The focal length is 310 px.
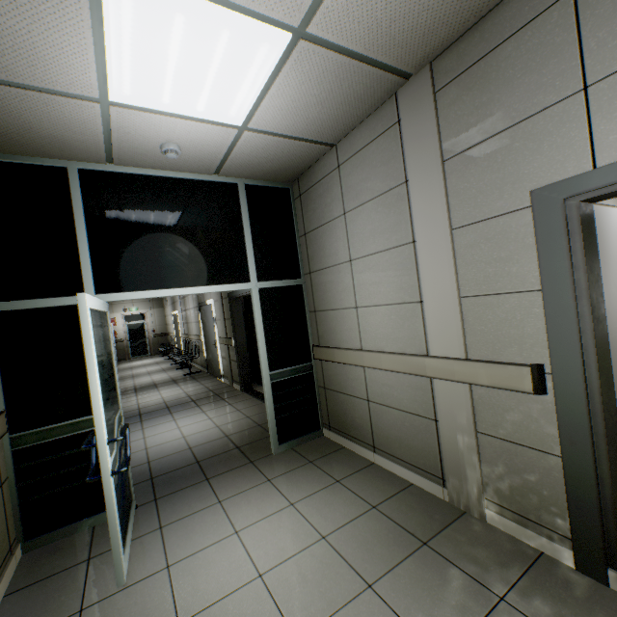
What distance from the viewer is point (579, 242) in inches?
63.4

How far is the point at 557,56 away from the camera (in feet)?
5.25

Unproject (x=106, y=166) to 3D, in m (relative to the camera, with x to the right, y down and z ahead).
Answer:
(-1.93, -1.36, 2.95)

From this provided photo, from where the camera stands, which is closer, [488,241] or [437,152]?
[488,241]

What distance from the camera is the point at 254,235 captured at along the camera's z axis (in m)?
3.71

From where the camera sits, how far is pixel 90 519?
8.98 feet

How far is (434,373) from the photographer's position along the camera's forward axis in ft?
7.92

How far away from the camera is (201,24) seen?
1671mm

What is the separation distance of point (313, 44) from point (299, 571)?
3.33 meters

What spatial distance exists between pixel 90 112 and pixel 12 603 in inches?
134

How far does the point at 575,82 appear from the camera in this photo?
155 centimetres

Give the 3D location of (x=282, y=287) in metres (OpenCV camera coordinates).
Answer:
(-0.32, -0.26, 3.87)

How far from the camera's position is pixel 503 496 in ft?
6.93

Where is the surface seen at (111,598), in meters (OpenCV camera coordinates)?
(-1.27, 1.87, 1.99)

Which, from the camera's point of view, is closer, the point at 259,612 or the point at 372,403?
the point at 259,612

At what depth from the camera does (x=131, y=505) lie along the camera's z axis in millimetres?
2834

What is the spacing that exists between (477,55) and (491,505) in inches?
118

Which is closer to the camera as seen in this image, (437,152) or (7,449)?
(437,152)

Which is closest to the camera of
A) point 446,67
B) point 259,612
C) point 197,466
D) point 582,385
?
point 582,385

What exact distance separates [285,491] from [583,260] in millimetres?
2874

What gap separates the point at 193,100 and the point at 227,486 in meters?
3.42

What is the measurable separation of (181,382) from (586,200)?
910cm

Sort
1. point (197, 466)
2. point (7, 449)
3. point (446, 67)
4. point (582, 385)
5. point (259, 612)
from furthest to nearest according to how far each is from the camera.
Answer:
point (197, 466), point (7, 449), point (446, 67), point (259, 612), point (582, 385)
